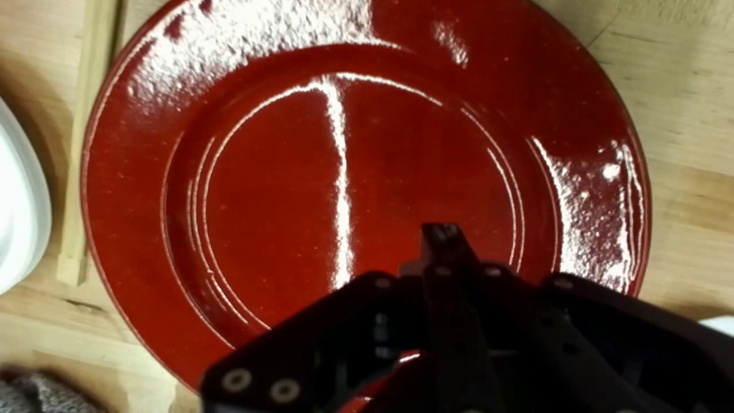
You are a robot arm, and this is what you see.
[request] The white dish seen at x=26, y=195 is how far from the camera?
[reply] about 21.0 centimeters
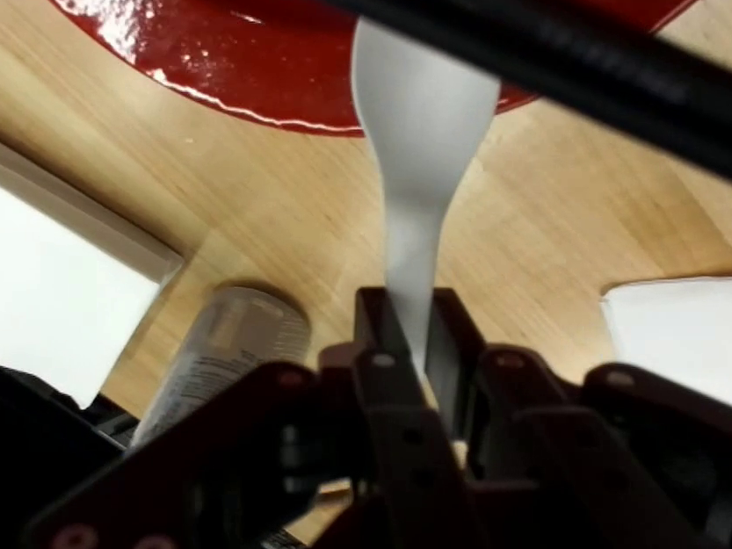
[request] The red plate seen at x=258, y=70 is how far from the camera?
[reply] about 22.7 centimeters
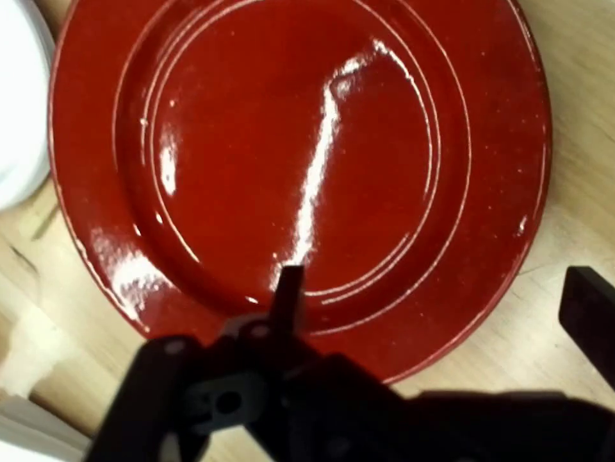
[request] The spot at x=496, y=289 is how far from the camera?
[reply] about 20.9 centimeters
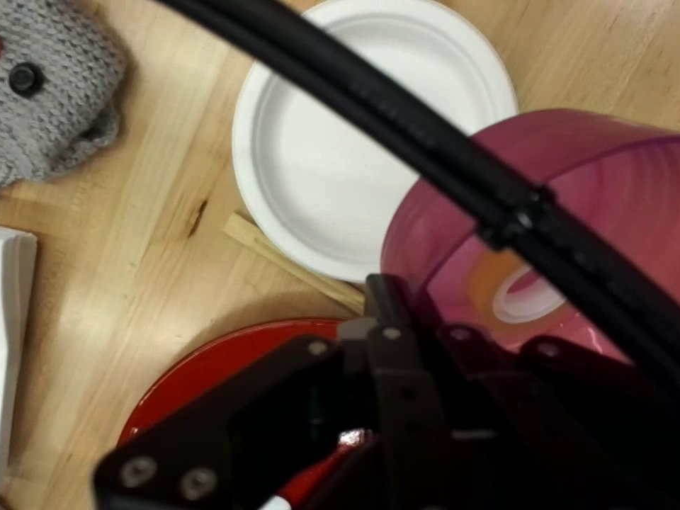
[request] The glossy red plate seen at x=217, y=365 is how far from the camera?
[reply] about 30.1 centimeters
